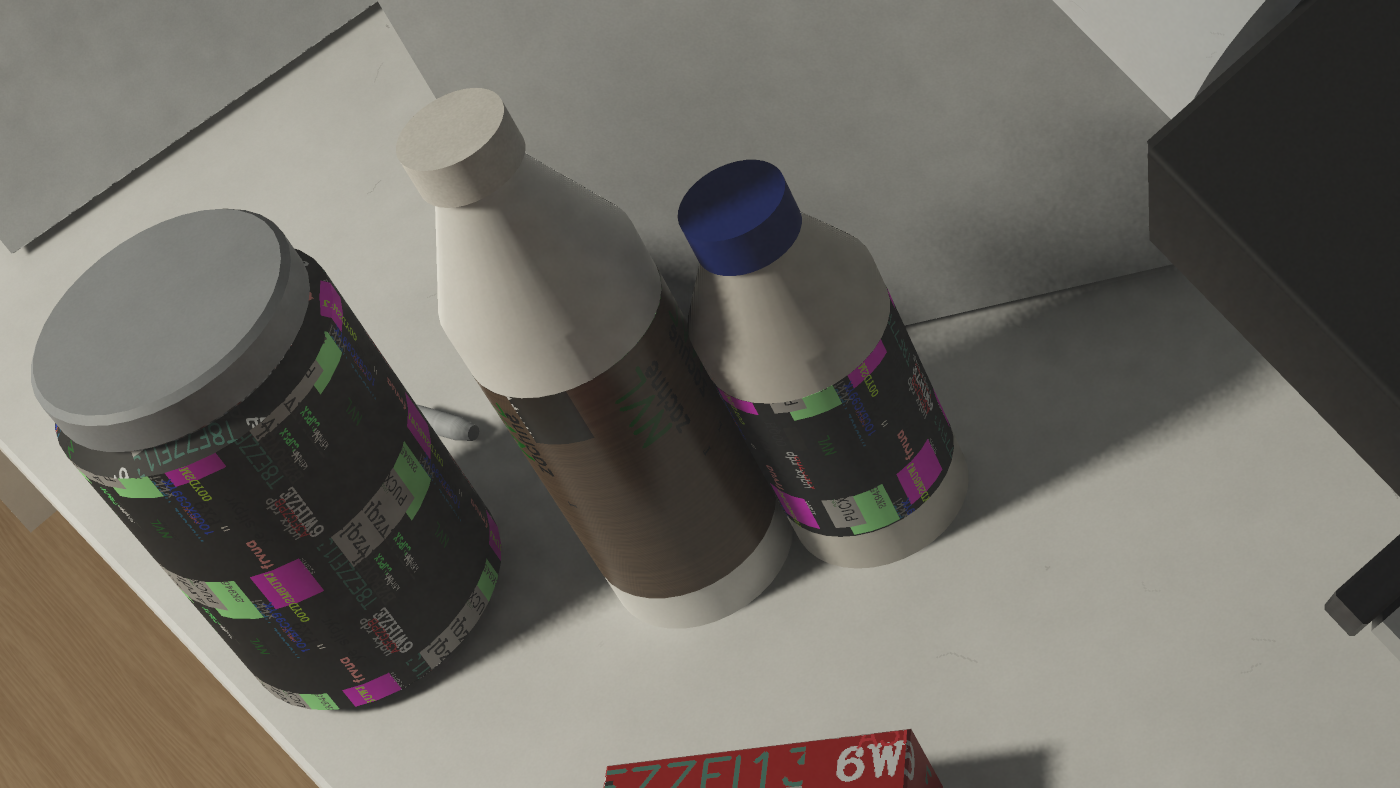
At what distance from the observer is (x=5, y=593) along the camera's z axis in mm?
1828

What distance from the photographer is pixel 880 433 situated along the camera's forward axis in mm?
650

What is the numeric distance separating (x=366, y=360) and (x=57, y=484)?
22.9 centimetres

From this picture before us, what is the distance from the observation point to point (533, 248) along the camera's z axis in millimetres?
605

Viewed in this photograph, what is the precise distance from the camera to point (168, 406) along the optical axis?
2.067ft

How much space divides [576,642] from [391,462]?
3.13 inches

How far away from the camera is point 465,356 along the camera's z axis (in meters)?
0.628

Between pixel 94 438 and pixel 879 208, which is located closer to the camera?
pixel 94 438

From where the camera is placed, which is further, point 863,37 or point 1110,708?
point 863,37

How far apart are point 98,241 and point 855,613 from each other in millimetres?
417

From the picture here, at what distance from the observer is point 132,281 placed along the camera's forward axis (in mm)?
672

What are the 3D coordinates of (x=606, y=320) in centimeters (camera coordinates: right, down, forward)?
(-2.4, -1.9, 61.6)

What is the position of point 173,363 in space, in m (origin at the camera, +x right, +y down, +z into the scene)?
(-0.141, -0.008, 0.639)

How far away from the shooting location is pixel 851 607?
67.7cm

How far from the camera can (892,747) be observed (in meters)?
0.602

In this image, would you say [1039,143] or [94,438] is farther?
[1039,143]

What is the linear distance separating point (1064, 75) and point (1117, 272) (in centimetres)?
7.9

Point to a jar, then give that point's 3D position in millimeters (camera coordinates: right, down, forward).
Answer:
[267, 458], at (-118, 18, 647)
